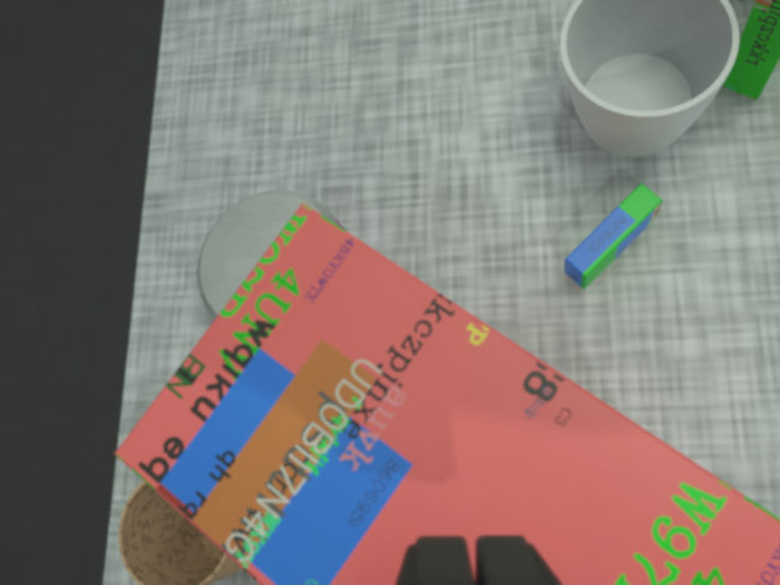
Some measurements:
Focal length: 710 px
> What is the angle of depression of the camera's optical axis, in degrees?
70
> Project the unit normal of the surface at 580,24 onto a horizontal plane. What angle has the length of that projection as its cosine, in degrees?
6
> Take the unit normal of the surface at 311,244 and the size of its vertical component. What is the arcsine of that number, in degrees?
90
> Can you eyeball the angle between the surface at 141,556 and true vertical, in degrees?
3
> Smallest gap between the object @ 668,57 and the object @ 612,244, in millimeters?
20
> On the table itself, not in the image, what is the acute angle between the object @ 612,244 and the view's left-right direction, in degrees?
43
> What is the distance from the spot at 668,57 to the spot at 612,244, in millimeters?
119
